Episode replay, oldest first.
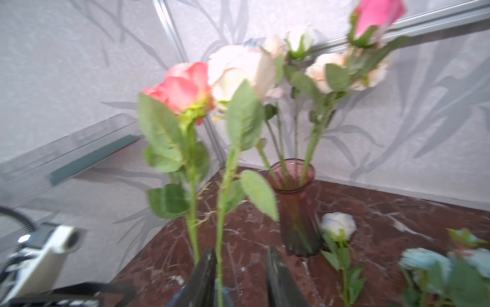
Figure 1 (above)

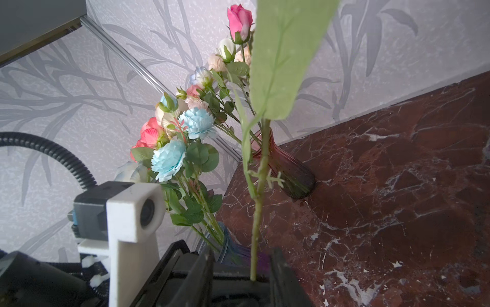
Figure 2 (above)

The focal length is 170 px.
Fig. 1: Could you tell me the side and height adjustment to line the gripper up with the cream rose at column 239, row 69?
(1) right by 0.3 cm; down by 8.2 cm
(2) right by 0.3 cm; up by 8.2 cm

(2) right by 0.3 cm; up by 8.2 cm

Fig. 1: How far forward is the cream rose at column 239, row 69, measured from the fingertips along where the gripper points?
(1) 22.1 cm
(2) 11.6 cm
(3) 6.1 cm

(2) 11.6 cm

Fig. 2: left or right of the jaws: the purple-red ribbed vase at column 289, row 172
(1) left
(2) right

(2) right

